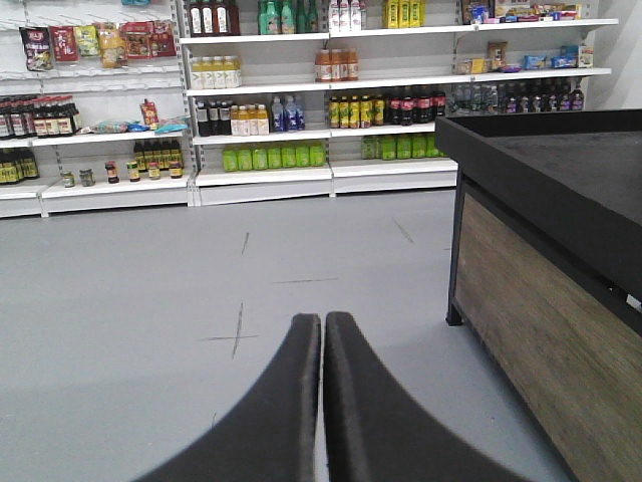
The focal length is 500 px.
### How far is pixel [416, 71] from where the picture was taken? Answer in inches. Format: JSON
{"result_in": 132.2}

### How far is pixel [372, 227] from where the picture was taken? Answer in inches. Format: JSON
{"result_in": 106.2}

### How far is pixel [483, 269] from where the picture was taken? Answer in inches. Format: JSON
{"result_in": 58.0}

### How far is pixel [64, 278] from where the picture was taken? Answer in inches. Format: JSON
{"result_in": 89.8}

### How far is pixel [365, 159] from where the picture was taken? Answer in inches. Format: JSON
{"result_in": 137.3}

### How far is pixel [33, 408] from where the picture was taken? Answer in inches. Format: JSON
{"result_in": 57.3}

